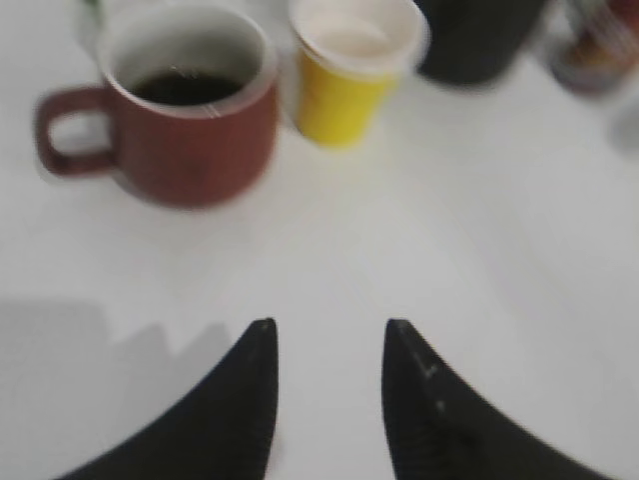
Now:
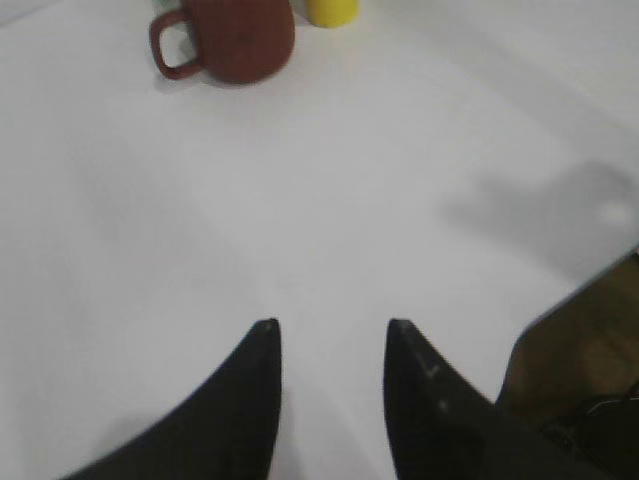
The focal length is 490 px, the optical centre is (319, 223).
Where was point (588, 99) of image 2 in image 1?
[617, 259]
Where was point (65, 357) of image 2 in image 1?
out of view
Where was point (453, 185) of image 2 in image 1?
hidden
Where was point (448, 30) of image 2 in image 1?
[458, 105]
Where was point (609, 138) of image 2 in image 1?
[635, 326]
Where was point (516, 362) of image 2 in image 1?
out of view
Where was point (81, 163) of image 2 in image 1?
out of view
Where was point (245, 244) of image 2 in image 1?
hidden
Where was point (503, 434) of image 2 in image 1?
on the gripper
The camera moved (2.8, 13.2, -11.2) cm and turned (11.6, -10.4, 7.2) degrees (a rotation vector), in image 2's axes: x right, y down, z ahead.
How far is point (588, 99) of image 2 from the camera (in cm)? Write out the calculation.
In image 1: (617, 259)
Lens distortion: small
Corrected for the turn = (617, 259) rotated by (-11.6, 10.4, -7.2) degrees = (778, 323)
Disparity in y = 323 - 99 = 224 px
Pixels from centre = 323 - 223 = 100 px
Depth = (focal length * move down - pixels from centre * move ahead) / disparity = (490 * 13.2 - 100 * (-11.2)) / 224 = (6468 - (-1120)) / 224 = 7588 / 224 = 33.9 cm
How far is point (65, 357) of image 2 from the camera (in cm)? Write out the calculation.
In image 1: out of view, so can't triangulate
Estimated depth: about 29.6 cm
